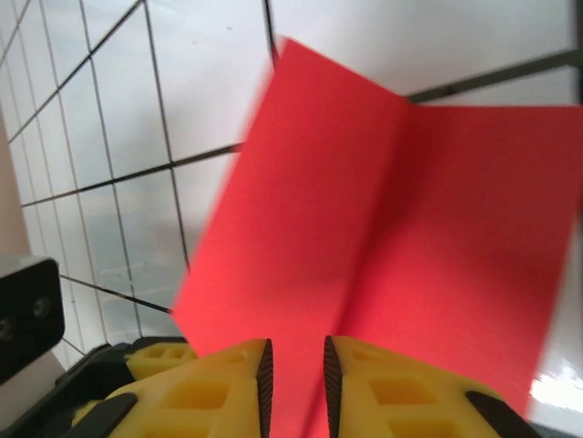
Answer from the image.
For the point at (376, 267) versus the point at (398, 423), closer to the camera is the point at (398, 423).
Taking depth into account, the point at (96, 89) and the point at (553, 370) are 13.0 inches apart.
The z-distance from the camera to the point at (96, 89) is 11.3 inches.
From the look of it, the point at (567, 310) is 3.7 inches from the camera.
